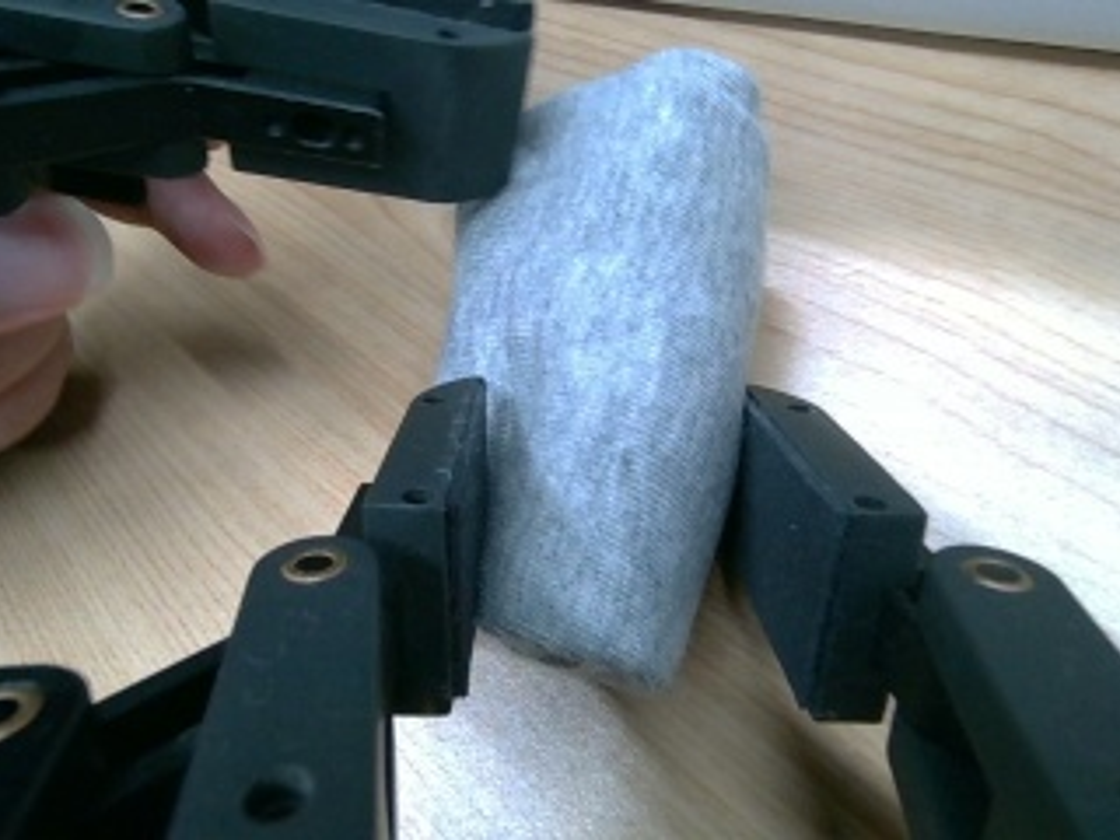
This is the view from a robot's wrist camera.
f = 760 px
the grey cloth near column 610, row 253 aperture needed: 1.5 in.
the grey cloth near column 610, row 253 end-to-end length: 2.8 in.
